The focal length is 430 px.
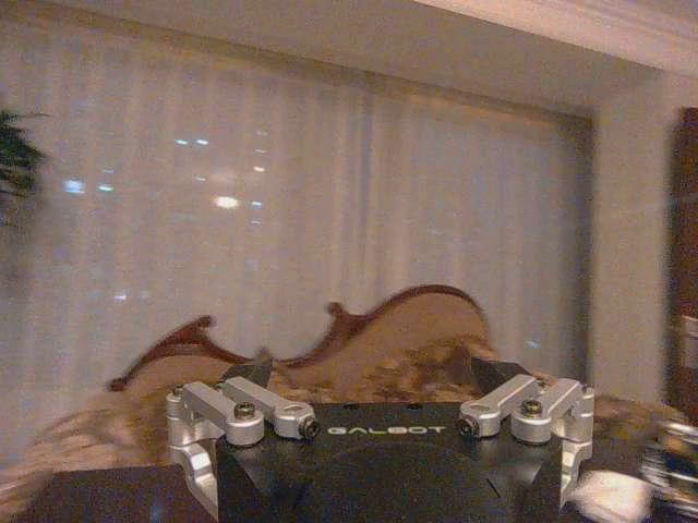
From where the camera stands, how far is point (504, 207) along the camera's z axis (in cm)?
302.2

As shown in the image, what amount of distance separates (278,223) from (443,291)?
1036 millimetres

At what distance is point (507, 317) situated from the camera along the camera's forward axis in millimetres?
2998

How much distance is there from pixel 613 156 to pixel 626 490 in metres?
2.532

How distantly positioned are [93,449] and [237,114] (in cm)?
188.7

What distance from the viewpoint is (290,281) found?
8.330 ft

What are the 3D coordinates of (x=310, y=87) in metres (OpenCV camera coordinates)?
(-0.245, -1.095, 2.615)

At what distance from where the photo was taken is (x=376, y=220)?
2.727m

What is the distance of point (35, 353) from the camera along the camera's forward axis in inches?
84.25

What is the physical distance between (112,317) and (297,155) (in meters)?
1.357

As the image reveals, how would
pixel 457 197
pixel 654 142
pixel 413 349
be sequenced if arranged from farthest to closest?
pixel 457 197 → pixel 654 142 → pixel 413 349

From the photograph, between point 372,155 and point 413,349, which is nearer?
point 413,349

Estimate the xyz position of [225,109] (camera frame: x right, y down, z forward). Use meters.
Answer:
(-0.716, -0.904, 2.454)

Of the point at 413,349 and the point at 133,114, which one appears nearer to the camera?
the point at 413,349

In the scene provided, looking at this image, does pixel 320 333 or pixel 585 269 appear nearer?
pixel 320 333

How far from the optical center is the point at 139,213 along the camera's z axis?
2305 mm

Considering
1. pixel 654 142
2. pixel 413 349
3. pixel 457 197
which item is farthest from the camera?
pixel 457 197

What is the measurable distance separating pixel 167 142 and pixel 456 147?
182.2 cm

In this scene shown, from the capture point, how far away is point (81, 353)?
2202 millimetres

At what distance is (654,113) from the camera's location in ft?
7.516

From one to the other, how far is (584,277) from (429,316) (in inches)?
71.51

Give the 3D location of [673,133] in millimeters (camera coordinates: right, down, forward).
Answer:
(1654, -687, 2187)

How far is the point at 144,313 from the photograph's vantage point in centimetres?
229.9
